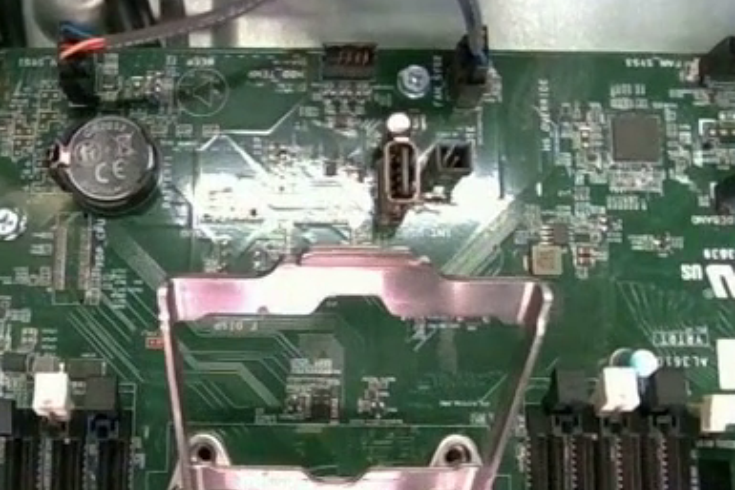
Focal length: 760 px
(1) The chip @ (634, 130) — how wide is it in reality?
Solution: 0.012 meters
